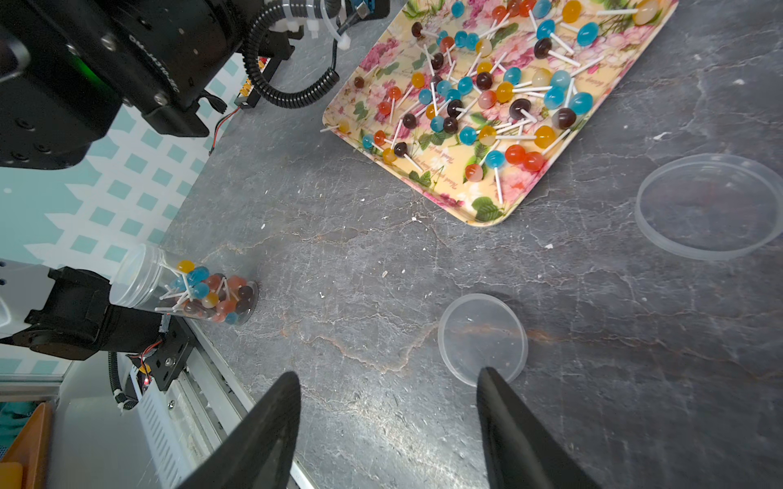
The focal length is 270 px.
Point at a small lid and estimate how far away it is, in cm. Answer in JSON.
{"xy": [483, 339], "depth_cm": 18.7}
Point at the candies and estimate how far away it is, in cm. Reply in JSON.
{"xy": [487, 84], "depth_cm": 25.4}
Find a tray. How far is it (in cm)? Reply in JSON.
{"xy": [478, 218], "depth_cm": 21.9}
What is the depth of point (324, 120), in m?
0.375
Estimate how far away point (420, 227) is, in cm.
24.8
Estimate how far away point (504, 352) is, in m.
0.178
